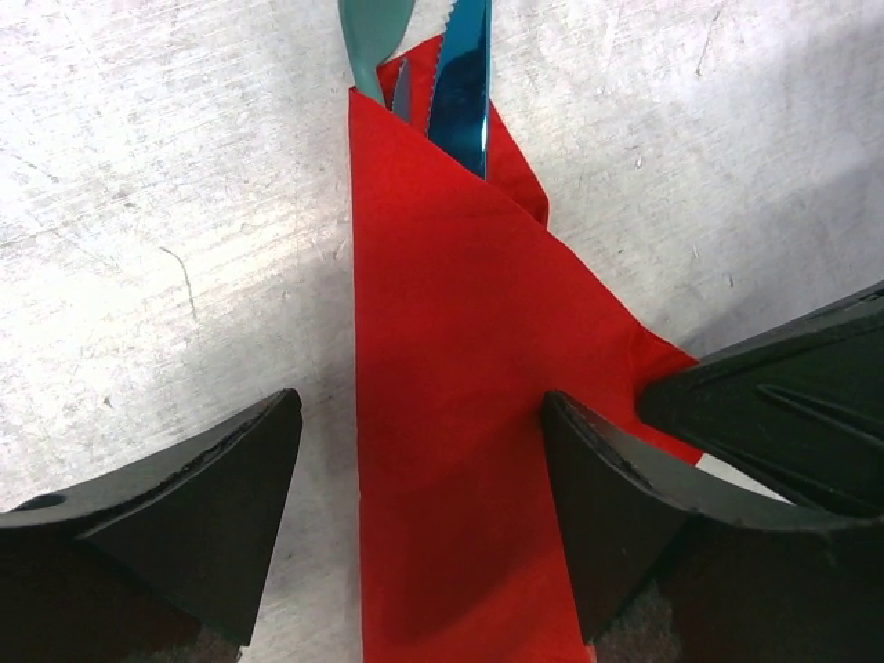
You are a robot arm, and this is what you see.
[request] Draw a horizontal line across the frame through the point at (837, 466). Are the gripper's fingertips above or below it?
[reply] above
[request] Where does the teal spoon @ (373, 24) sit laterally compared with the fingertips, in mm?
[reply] left 14mm
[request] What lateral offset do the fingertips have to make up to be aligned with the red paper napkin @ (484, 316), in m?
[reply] right 0.017m
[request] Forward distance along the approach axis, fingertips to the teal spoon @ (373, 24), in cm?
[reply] 7.9cm
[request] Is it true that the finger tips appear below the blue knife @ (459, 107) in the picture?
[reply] yes
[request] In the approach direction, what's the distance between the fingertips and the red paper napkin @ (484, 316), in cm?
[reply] 2.1cm
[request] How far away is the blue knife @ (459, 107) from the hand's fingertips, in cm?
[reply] 8.4cm
